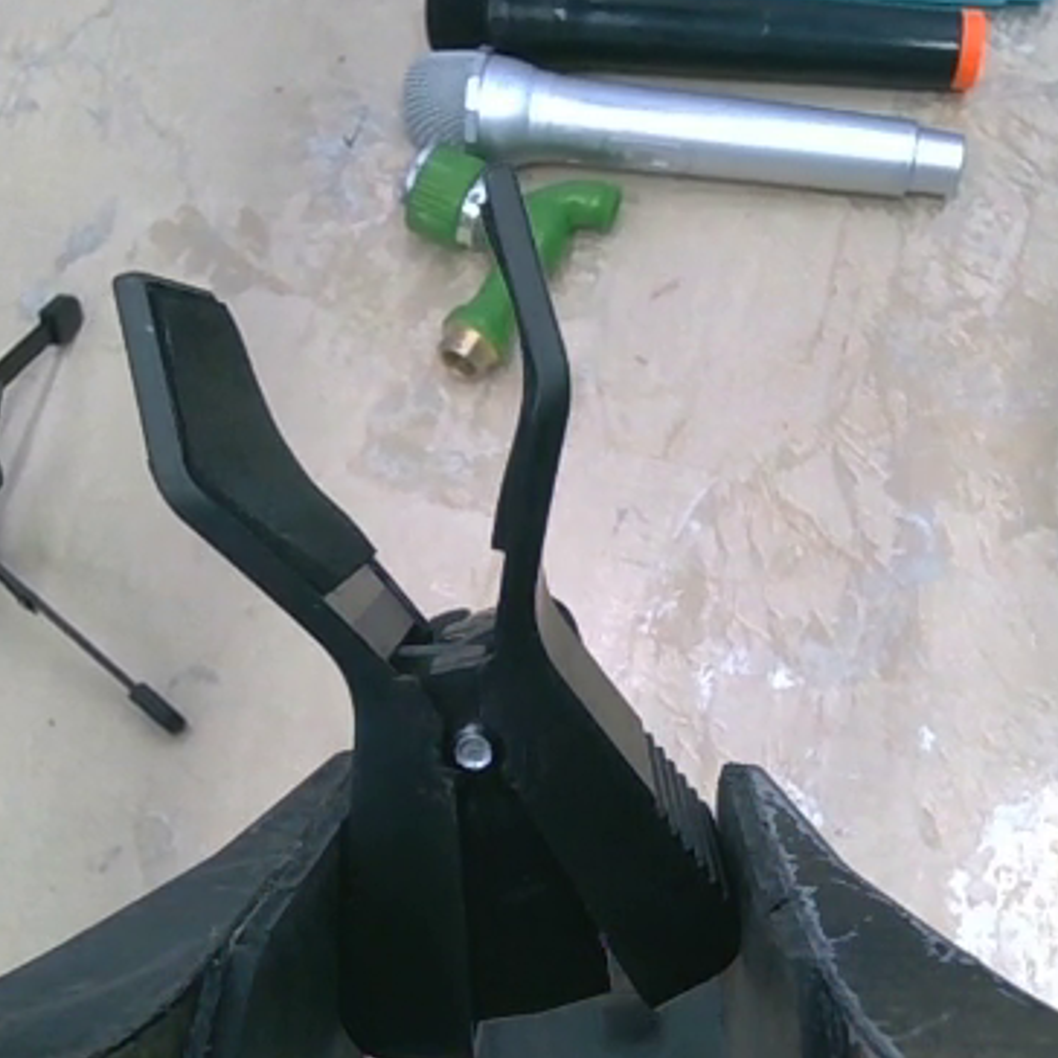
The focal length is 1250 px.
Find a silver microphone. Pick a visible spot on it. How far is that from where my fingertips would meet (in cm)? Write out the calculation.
Where the fingertips would meet: pixel (553, 792), depth: about 14.8 cm
Silver microphone: pixel (504, 108), depth: about 51.3 cm
Forward = object depth - fingertip depth = 51.3 - 14.8 = 36.5 cm
Right of the fingertips: about -4.0 cm
Down from the fingertips: about -22.1 cm
Straight-line distance = sqrt(forward^2 + right^2 + down^2) = sqrt(36.5^2 + (-4.0)^2 + (-22.1)^2) = 42.9 cm
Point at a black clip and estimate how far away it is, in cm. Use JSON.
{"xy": [527, 867], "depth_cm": 11.7}
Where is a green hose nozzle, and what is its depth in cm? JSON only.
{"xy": [571, 210], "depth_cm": 51.6}
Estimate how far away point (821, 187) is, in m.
0.528
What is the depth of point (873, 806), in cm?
42.7
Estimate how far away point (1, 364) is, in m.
0.480
